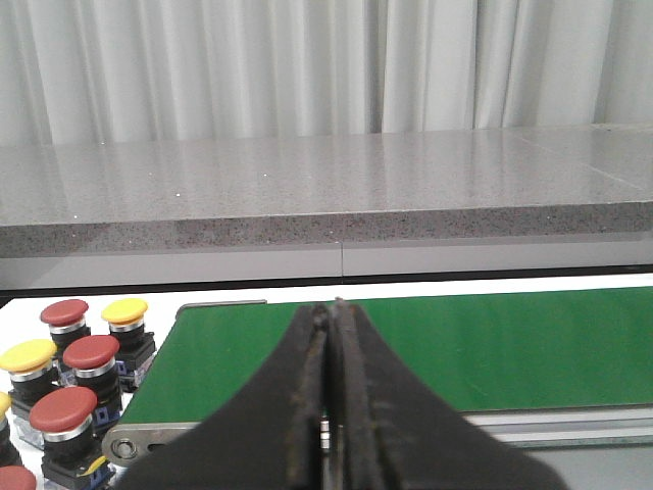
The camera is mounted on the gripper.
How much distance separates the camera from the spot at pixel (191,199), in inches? Its depth is about 26.2 inches.
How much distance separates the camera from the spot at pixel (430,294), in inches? Its depth is about 23.1 inches.
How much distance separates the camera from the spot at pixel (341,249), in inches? Its depth is about 24.1 inches.
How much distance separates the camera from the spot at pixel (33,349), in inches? Its depth is about 14.8 inches.
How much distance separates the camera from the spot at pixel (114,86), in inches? Its depth is about 40.0 inches.
